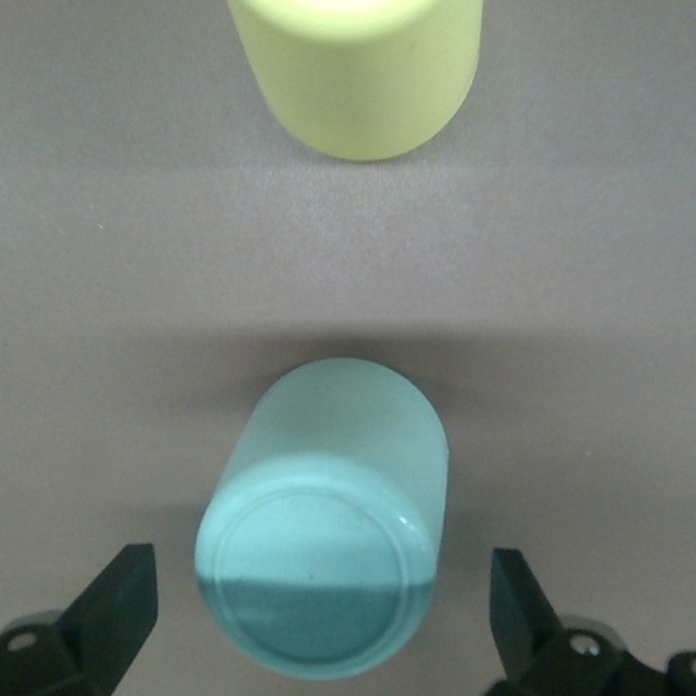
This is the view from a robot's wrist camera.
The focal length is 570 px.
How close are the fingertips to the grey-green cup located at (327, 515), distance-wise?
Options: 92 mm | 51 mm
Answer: 51 mm
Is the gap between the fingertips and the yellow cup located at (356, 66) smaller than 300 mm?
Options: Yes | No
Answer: Yes
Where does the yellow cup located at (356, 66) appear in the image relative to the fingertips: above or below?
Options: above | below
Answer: above
